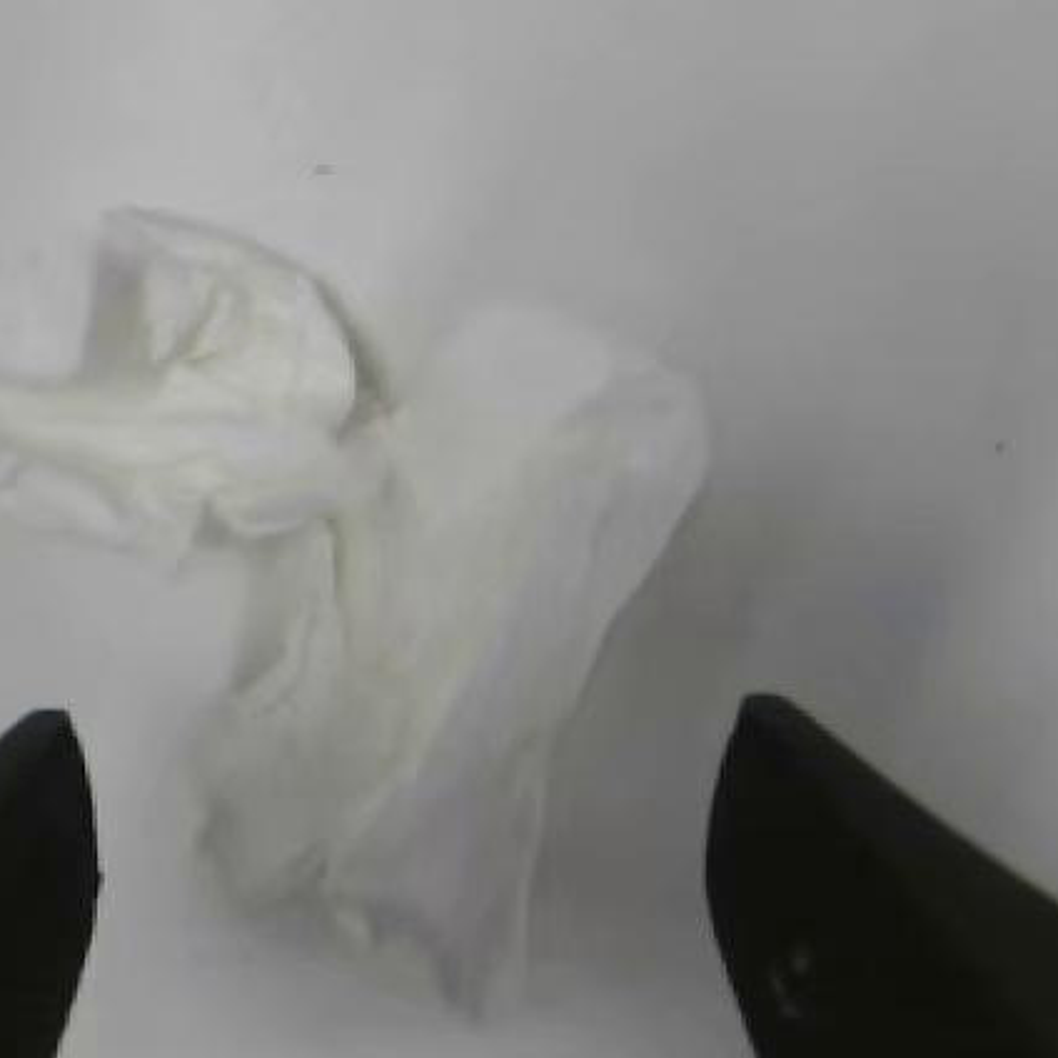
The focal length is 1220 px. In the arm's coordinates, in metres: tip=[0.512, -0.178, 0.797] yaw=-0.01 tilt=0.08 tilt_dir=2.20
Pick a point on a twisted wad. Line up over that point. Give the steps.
Twisted wad: pixel (393, 650)
Spot straight below the gripper: (414, 721)
Gap right in the picture ≈ -0.002 m
Gap up in the picture ≈ 0.008 m
Picture right, in the arm's axes = (cos(yaw), sin(yaw)) = (cos(-0.01), sin(-0.01)) = (1.000, -0.010)
Picture up, in the arm's axes = (-sin(yaw), cos(yaw)) = (0.010, 1.000)
Move = gap right · picture right + gap up · picture up = -0.002 · (1.000, -0.010) + 0.008 · (0.010, 1.000) = (-0.002, 0.008) m
New position = tip + move = (0.512, -0.178) + (-0.002, 0.008) = (0.510, -0.170) m
Distance to move = √((-0.002)² + 0.008²) = 0.008 m
Already lined up (within 0.02 m)? 0.008 < 0.02, so yes
